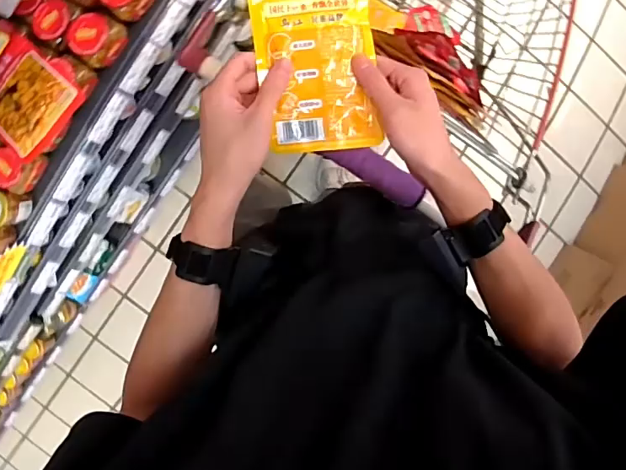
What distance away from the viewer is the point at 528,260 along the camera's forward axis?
1.564ft

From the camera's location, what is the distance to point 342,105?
0.48 meters

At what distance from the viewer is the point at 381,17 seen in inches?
40.47

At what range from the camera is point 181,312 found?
47.1cm

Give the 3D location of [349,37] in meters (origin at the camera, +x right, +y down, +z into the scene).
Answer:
(0.041, -0.181, 0.465)

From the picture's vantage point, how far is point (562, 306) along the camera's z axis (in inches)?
18.71

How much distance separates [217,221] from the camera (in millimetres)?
468

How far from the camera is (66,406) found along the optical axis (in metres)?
1.79

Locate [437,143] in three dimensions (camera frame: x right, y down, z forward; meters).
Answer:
(0.117, -0.080, 0.466)

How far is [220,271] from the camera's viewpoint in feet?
1.57

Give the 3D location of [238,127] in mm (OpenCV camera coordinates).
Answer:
(-65, -95, 452)

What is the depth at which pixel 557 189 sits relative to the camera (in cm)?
169.0
